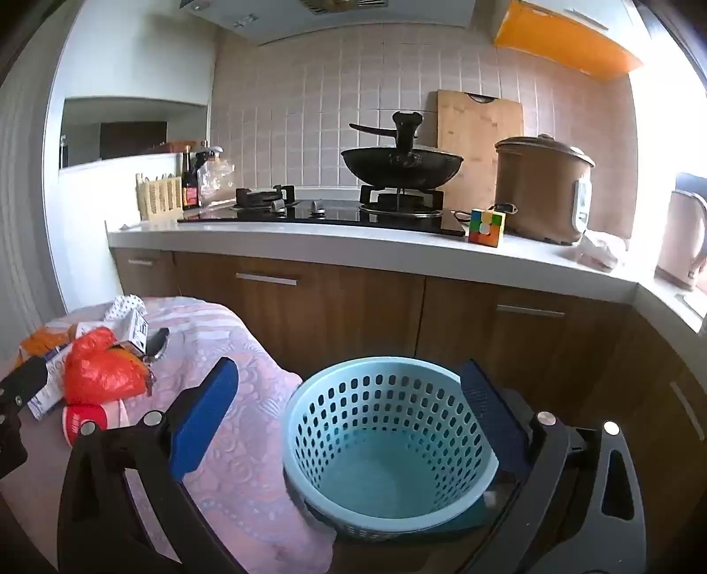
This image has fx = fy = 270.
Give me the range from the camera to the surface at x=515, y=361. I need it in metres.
Its depth is about 0.449 metres.
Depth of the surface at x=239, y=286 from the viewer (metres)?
It's about 0.550 metres away.
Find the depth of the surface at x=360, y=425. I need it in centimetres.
Depth: 43.9 centimetres.
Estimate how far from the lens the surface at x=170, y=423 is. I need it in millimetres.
Somewhere near 62 millimetres.
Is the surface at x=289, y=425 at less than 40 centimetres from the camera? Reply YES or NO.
YES.
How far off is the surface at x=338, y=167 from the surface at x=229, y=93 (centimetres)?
About 66.7 centimetres apart.
